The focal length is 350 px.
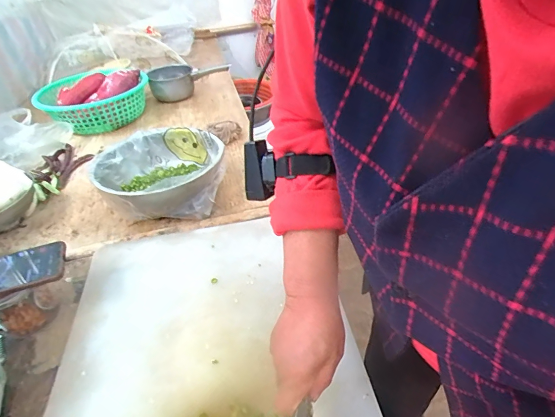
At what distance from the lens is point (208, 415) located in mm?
419

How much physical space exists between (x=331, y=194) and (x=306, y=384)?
0.185 metres

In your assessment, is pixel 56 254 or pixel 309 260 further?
pixel 56 254

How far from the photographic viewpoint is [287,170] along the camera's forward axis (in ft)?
1.234

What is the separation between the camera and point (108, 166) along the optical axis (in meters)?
0.738

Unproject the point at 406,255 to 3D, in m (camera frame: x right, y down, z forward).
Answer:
(0.079, 0.029, 0.215)

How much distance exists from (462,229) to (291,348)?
0.223 meters

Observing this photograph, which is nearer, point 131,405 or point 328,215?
point 328,215

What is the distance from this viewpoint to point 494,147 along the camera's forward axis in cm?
15.3

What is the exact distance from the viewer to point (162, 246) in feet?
2.104

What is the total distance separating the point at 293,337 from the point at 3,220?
2.267 ft

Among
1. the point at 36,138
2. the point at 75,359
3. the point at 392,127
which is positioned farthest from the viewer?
the point at 36,138

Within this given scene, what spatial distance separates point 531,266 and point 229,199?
636 millimetres

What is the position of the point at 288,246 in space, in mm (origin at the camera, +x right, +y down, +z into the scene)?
(12, 42, 385)

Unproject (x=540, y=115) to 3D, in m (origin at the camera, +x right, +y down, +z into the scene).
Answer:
(0.104, -0.037, 0.139)

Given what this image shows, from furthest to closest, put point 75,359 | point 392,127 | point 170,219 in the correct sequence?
point 170,219
point 75,359
point 392,127

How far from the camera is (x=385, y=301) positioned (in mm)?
294

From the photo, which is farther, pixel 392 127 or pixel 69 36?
pixel 69 36

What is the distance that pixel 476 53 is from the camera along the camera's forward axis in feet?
0.567

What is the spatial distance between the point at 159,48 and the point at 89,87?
0.450 metres

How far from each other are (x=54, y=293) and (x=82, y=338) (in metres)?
0.105

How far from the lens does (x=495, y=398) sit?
0.330 m

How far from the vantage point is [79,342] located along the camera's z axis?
0.497 metres
